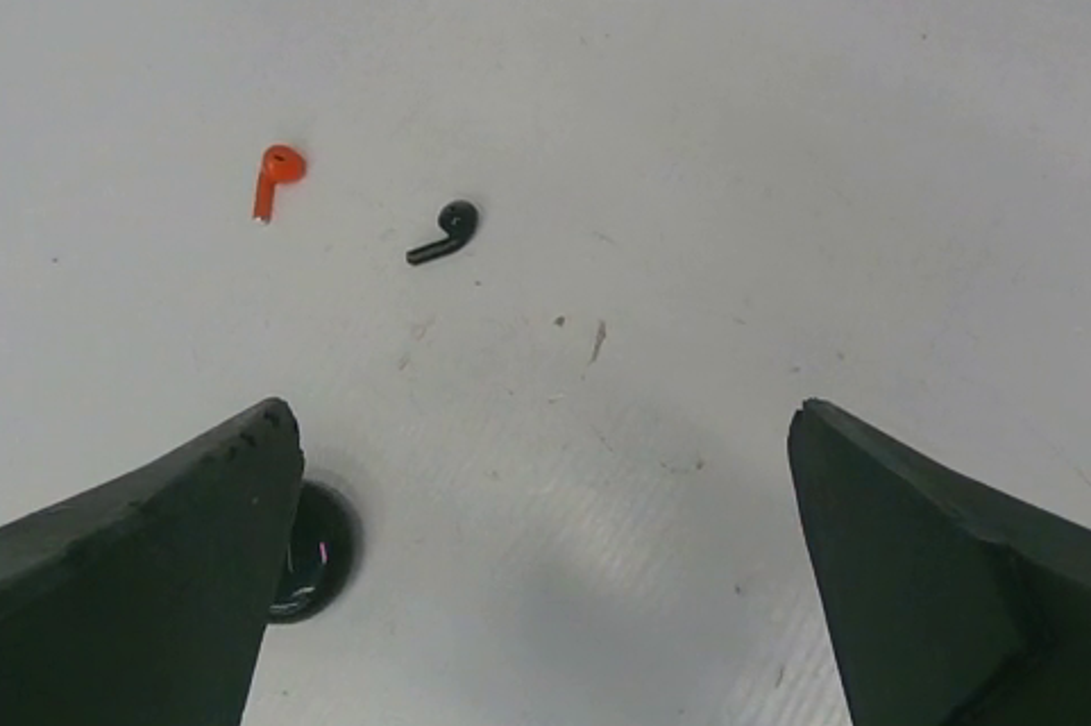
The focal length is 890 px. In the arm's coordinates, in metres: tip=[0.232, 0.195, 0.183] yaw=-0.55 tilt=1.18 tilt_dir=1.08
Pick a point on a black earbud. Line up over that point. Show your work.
Black earbud: pixel (457, 216)
Going straight down, the gripper lands at: (618, 499)
Error right in the picture ≈ -0.060 m
Error up in the picture ≈ 0.107 m
Picture right, in the arm's axes = (cos(yaw), sin(yaw)) = (cos(-0.55), sin(-0.55)) = (0.853, -0.523)
Picture up, in the arm's axes = (-sin(yaw), cos(yaw)) = (0.523, 0.853)
Move = error right * picture right + error up * picture up = -0.060 * (0.853, -0.523) + 0.107 * (0.523, 0.853) = (0.005, 0.123) m
Goal = tip + move = (0.232, 0.195) + (0.005, 0.123) = (0.237, 0.318) m
Distance to move = sqrt(0.005^2 + 0.123^2) = 0.123 m
Lined up already (within 0.02 m)? 0.123 >= 0.02, so no
